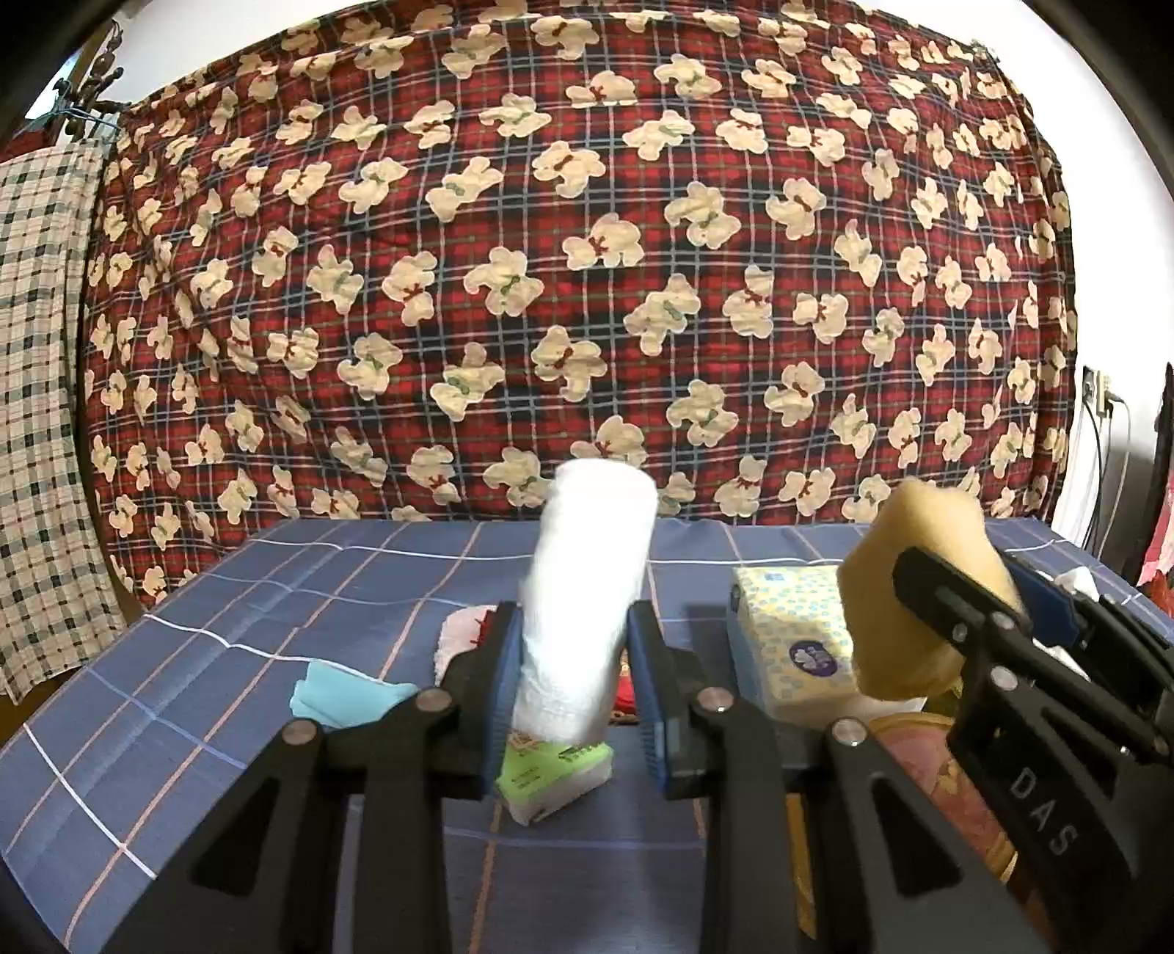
Tell me the x, y and z of the sponge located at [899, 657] as seen from the camera, in meters, with x right, y down, z forward.
Answer: [0.104, 0.050, 0.109]
